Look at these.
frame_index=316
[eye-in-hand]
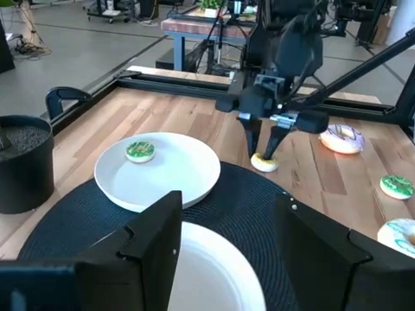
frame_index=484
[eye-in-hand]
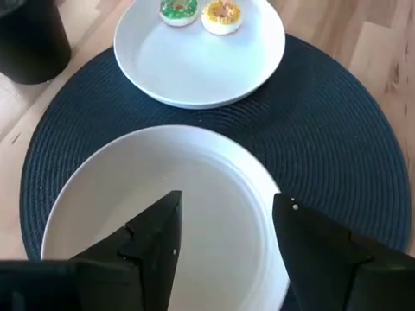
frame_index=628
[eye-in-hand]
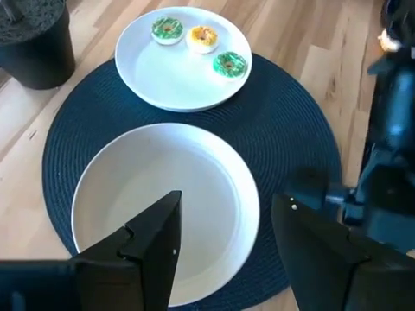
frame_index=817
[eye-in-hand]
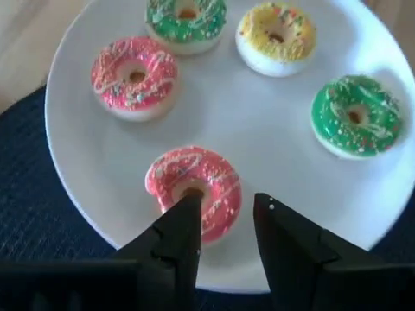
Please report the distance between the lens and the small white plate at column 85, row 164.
From the look of it, the small white plate at column 85, row 164 is 5.3 inches from the camera.

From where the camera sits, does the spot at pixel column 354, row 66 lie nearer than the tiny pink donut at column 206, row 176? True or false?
false

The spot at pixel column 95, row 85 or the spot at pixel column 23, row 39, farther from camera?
Of the spot at pixel column 95, row 85 and the spot at pixel column 23, row 39, the one with the larger depth is the spot at pixel column 23, row 39.

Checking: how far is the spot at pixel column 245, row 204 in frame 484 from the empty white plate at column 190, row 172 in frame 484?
The distance separating the spot at pixel column 245, row 204 in frame 484 and the empty white plate at column 190, row 172 in frame 484 is roughly 2.4 inches.

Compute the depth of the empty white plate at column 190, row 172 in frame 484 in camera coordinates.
In camera coordinates, the empty white plate at column 190, row 172 in frame 484 has a depth of 10.6 inches.

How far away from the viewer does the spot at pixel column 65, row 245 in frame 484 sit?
The z-distance from the camera to the spot at pixel column 65, row 245 in frame 484 is 8.9 inches.

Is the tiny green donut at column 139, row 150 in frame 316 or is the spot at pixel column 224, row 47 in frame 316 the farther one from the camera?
Of the tiny green donut at column 139, row 150 in frame 316 and the spot at pixel column 224, row 47 in frame 316, the one farther from the camera is the spot at pixel column 224, row 47 in frame 316.

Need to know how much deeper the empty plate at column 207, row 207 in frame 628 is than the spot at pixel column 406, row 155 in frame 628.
Measured from the camera, the empty plate at column 207, row 207 in frame 628 sits behind the spot at pixel column 406, row 155 in frame 628 by 4.5 inches.

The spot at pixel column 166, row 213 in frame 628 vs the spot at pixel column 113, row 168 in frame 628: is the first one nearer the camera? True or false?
true

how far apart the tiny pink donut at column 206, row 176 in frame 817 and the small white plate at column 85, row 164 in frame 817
Measured point to point, the tiny pink donut at column 206, row 176 in frame 817 and the small white plate at column 85, row 164 in frame 817 are 2.3 inches apart.

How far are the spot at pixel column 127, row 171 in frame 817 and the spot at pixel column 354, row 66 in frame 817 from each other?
The distance separating the spot at pixel column 127, row 171 in frame 817 and the spot at pixel column 354, row 66 in frame 817 is roughly 5.7 inches.

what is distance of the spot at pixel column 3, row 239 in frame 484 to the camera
The depth at the spot at pixel column 3, row 239 in frame 484 is 9.9 inches.

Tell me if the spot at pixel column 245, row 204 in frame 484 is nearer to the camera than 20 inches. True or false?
true

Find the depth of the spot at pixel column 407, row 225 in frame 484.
The spot at pixel column 407, row 225 in frame 484 sits 9.9 inches from the camera.

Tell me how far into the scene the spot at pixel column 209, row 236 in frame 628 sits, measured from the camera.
The estimated depth of the spot at pixel column 209, row 236 in frame 628 from the camera is 12.2 inches.

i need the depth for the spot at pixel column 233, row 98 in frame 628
The range from the camera to the spot at pixel column 233, row 98 in frame 628 is 15.9 inches.

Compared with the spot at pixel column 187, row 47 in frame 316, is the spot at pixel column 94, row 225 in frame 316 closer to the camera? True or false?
true

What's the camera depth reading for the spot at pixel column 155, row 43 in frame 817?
The depth at the spot at pixel column 155, row 43 in frame 817 is 6.2 inches.

